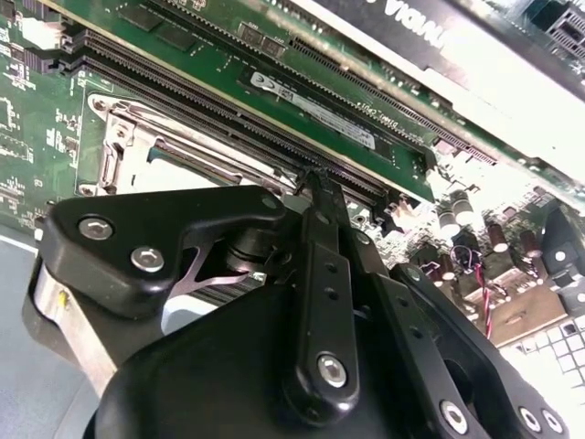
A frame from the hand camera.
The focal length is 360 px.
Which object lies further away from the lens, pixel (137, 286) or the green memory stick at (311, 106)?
Farther: the green memory stick at (311, 106)
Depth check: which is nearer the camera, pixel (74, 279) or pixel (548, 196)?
Pixel (74, 279).
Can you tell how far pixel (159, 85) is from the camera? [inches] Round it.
Estimated at 6 in.
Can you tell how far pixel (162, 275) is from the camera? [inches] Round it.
It's roughly 3 in from the lens.
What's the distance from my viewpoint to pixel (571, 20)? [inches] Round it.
About 4 in from the camera.
